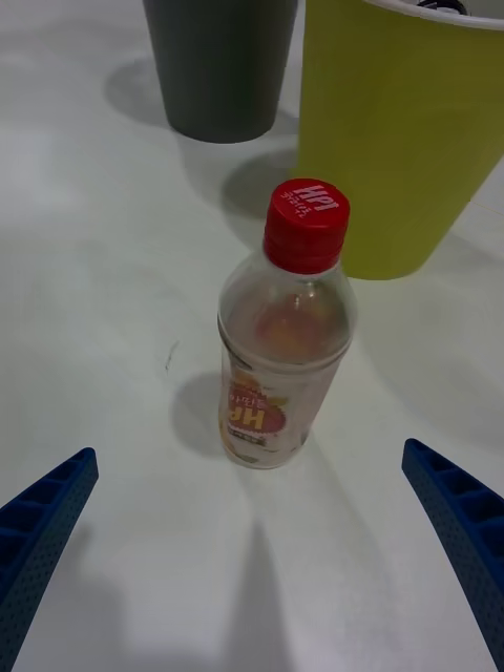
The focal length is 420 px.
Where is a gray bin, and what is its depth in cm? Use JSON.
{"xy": [221, 63], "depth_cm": 45.9}
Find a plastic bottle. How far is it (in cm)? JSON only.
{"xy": [285, 336], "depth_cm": 17.5}
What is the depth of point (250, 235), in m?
0.452
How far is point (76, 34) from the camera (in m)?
0.716
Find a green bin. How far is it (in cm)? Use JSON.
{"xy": [399, 138], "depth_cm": 28.9}
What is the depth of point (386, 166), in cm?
31.1
